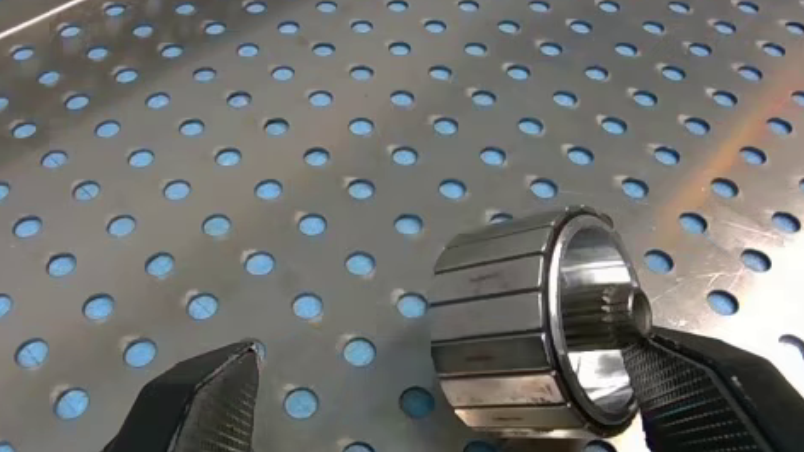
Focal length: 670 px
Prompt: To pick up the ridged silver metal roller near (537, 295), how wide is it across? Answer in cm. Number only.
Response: 3.5

